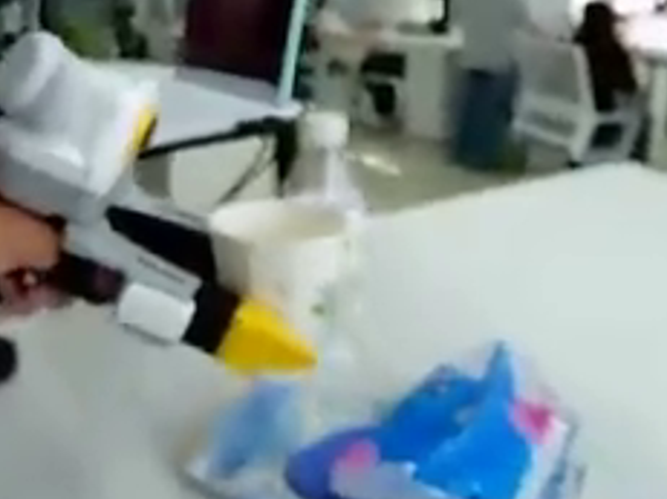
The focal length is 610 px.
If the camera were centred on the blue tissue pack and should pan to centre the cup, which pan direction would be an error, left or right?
Right

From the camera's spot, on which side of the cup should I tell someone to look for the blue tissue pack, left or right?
Right

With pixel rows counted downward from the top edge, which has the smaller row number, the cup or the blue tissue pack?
The cup

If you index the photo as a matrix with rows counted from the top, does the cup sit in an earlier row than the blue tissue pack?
Yes

